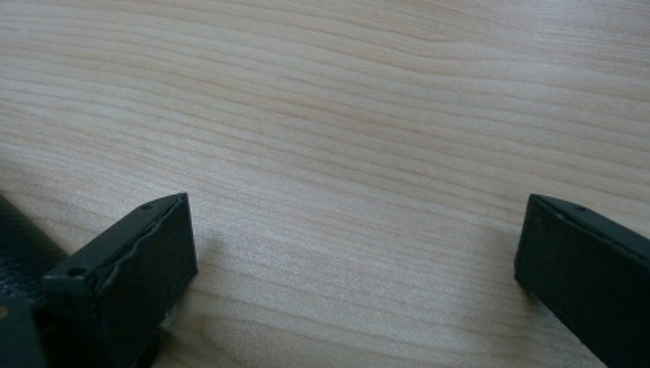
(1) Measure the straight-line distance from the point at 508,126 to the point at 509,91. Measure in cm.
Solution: 1.7 centimeters
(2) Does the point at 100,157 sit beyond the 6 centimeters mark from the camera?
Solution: yes
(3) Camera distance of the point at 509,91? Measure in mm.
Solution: 124 millimeters
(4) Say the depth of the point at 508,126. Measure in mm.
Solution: 117 millimeters
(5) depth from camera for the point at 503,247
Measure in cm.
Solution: 9.7 centimeters
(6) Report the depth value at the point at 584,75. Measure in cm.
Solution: 12.8 centimeters
